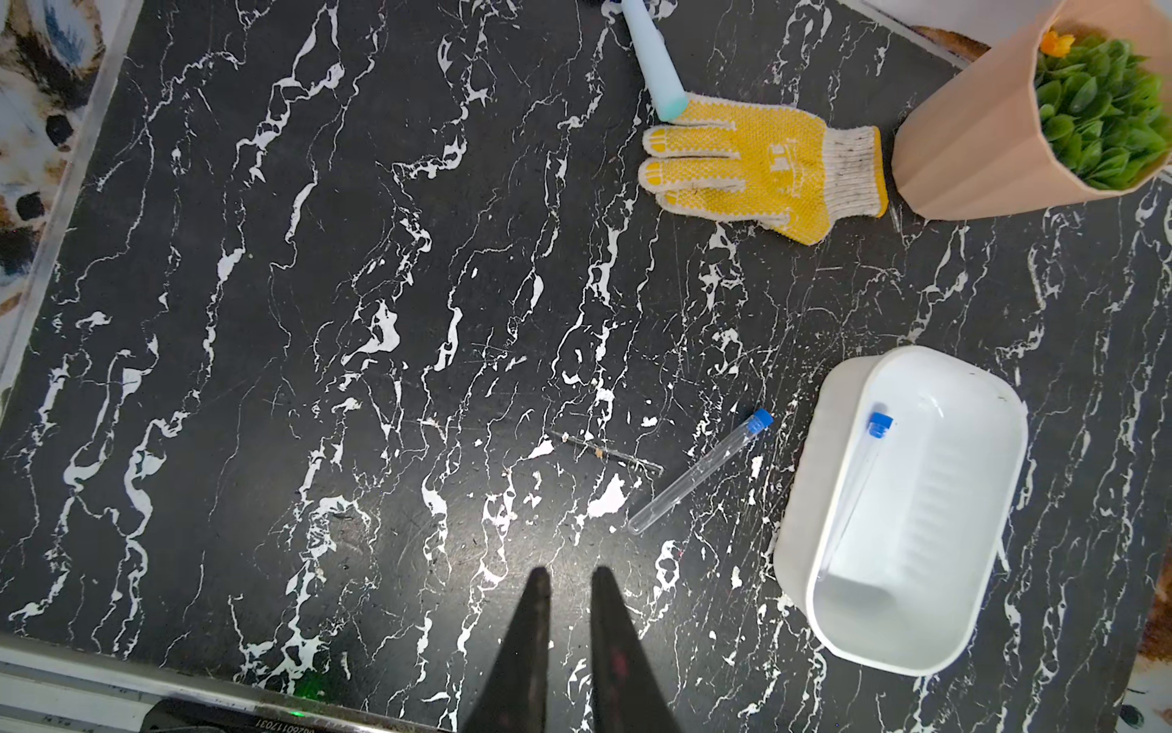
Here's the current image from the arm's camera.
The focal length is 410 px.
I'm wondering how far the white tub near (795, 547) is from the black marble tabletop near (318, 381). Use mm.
420mm
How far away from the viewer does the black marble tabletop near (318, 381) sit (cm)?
32.9cm
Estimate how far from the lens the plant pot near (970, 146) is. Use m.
0.315m
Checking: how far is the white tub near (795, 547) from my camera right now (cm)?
35.4cm
